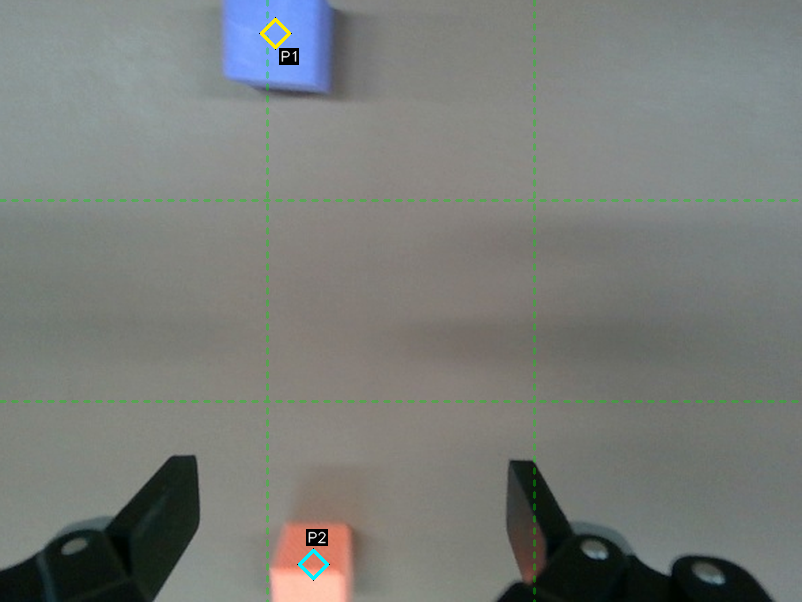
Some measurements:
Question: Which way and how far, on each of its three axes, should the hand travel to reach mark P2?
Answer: left 2.2 inches, down 8.8 inches, forward 10.7 inches

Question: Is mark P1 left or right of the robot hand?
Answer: left

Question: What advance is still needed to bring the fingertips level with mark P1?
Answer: ~7.6 inches

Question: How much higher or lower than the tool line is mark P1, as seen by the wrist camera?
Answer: up 7.7 inches

